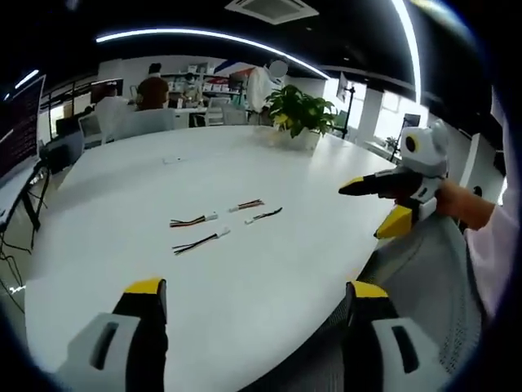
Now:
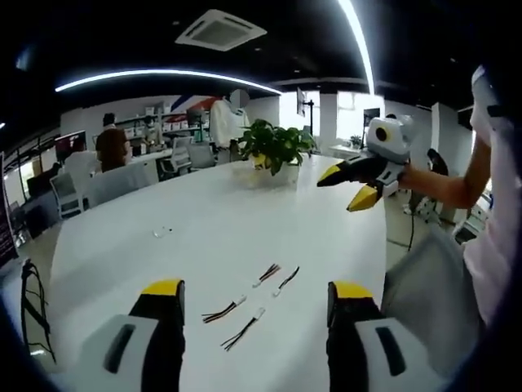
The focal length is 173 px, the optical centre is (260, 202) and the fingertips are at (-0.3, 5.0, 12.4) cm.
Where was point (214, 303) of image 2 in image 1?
[186, 211]
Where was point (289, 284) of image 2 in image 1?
[266, 218]
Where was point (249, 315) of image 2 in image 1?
[213, 231]
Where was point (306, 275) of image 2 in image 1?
[286, 217]
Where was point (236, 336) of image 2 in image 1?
[192, 245]
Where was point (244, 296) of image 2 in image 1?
[216, 213]
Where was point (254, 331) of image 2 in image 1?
[212, 245]
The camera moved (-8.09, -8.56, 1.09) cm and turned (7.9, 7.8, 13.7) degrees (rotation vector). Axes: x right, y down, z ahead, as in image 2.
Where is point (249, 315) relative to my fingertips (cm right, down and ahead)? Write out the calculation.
Match in image 1: (213, 231)
Lens distortion: noticeable, but triangulation still works here
With the camera's turn undone = (213, 231) rotated by (-7.9, -7.8, -13.7) degrees = (196, 272)
Disparity in x = 196 − 249 = -53 px
Pixels from centre = 196 − 260 = -64 px
Depth = (focal length × move right − pixels from centre × move ahead) ÷ disparity = (173 × (-8.09) − (-64) × 1.09) ÷ (-53) = (-1399.57 − (-69.76)) ÷ (-53) = -1329.81 ÷ (-53) = 25.1 cm
Right of the camera ≈ -1.8 cm
Down from the camera ≈ 19.4 cm
Offset = (right, down, depth) − fingertips = (-1.8, 19.4, 25.1) − (-0.3, 5.0, 12.4) = (-1.5, 14.4, 12.7) cm
Is that point where the fingertips would close? no
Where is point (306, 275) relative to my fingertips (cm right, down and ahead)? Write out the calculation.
Match in image 1: (286, 217)
Lens distortion: too large to triangulate
Estimated depth ≈ 33.9 cm
Right of the camera ≈ 9.9 cm
Down from the camera ≈ 15.6 cm
Offset = (right, down, depth) − fingertips = (9.9, 15.6, 33.9) − (-0.3, 5.0, 12.4) = (10.2, 10.6, 21.5) cm
Is that point where the fingertips would close? no
